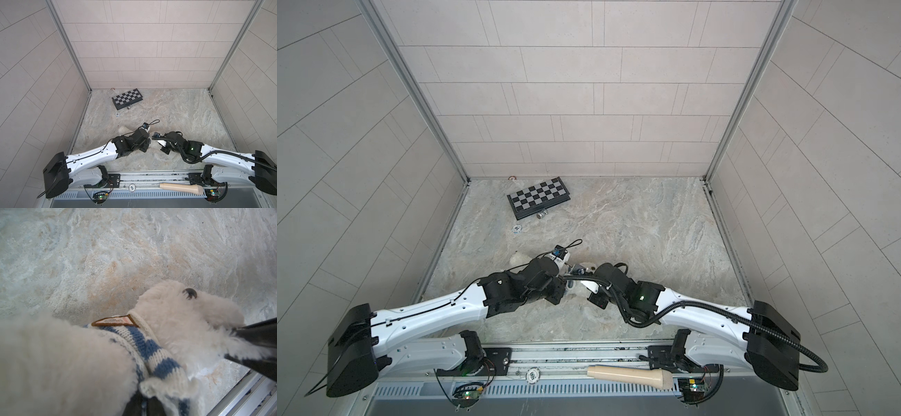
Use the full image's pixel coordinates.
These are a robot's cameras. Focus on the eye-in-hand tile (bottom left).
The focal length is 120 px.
- Euclidean the surface at x=142, y=217–the surface at x=65, y=272: 21.2 cm.
- viewer distance to the blue-and-white striped shirt at pixel x=144, y=348: 7.8 cm.
- depth excess of the surface at x=142, y=217 over the surface at x=7, y=271: 7.1 cm.
- camera-to-white fluffy teddy bear at pixel x=177, y=319 distance: 9.9 cm.
- the surface at x=254, y=282 depth: 28.3 cm.
